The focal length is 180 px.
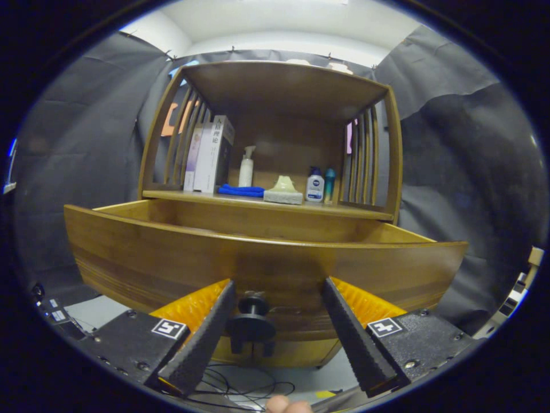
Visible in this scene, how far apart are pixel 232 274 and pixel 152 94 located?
60.51 inches

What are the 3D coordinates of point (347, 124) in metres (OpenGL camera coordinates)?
(0.280, 0.369, -0.612)

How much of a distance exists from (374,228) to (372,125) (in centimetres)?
33.5

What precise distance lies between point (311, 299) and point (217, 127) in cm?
53.5

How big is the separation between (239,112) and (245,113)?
0.075ft

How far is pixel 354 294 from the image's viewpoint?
0.348 ft

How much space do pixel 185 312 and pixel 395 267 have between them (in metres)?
0.179

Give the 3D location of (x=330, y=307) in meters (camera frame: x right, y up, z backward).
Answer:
(0.040, -0.084, -0.111)

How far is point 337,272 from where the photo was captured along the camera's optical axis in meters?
0.138

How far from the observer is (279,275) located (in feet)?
0.448

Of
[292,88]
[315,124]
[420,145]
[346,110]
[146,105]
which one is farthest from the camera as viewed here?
[146,105]

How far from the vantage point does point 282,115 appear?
0.634 metres

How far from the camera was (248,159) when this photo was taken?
2.012 feet

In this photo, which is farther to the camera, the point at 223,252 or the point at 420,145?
the point at 420,145

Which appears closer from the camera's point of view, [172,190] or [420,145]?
[172,190]

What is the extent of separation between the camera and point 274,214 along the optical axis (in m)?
0.426

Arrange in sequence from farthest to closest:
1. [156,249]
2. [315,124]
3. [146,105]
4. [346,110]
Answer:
[146,105]
[315,124]
[346,110]
[156,249]

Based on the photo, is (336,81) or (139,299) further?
(336,81)

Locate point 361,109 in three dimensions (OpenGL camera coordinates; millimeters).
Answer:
(285, 374, -483)

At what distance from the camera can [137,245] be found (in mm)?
129

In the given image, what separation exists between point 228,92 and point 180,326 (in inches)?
25.51

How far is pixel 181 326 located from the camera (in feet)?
0.198

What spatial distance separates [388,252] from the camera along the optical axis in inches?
5.43
